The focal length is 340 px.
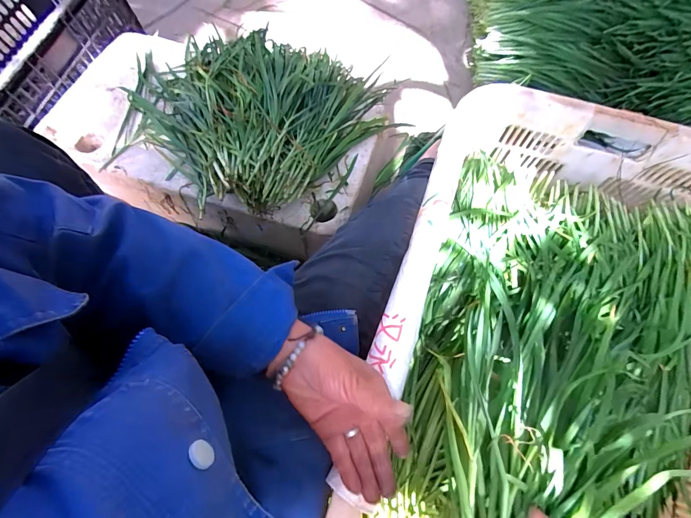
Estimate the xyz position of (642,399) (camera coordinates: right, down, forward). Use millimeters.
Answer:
(407, 192, 459)

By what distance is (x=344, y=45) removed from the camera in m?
1.071

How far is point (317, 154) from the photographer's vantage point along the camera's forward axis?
1.957 ft

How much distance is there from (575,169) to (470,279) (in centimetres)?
27.4

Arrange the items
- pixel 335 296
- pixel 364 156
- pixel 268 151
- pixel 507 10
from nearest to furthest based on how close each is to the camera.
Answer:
pixel 335 296, pixel 268 151, pixel 364 156, pixel 507 10

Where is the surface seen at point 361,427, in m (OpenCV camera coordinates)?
(0.016, 0.160, 0.330)

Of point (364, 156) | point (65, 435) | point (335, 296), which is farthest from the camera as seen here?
point (364, 156)

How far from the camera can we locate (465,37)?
0.982 meters

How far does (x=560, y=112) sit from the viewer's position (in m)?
0.473

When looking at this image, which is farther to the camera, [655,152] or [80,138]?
[80,138]

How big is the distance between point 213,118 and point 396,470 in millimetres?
639

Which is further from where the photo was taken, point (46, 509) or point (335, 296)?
point (335, 296)

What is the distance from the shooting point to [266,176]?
57.6cm

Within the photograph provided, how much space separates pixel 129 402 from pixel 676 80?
1.140 meters

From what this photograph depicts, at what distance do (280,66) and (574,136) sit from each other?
57.0 centimetres

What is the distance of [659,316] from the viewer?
0.452 meters

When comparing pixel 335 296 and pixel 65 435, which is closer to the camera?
pixel 65 435

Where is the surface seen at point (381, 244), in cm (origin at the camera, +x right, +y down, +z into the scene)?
(4.6, -1.9, 43.1)

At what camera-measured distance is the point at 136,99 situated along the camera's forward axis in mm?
695

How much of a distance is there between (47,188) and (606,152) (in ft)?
2.231

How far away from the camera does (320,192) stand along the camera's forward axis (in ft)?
2.093

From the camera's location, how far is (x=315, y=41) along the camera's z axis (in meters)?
1.062

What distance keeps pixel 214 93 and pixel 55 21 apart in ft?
1.136
